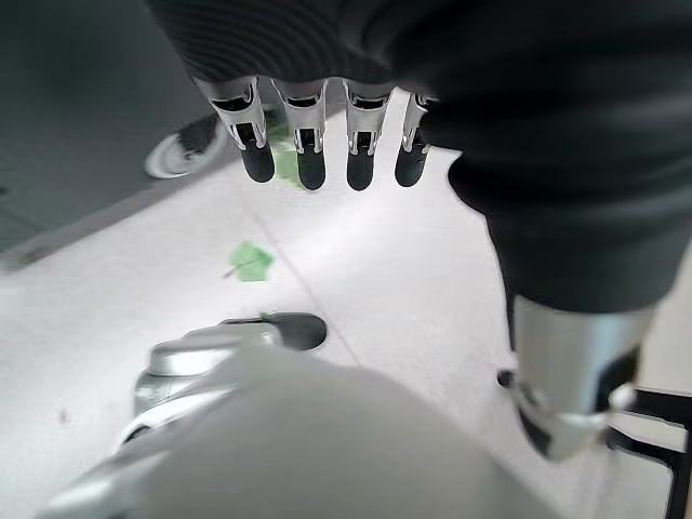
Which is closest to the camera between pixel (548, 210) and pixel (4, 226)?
pixel (548, 210)
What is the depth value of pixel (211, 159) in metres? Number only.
0.562
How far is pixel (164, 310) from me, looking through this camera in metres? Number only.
0.531
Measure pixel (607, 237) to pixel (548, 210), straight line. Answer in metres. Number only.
0.015
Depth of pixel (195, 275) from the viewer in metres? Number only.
0.553
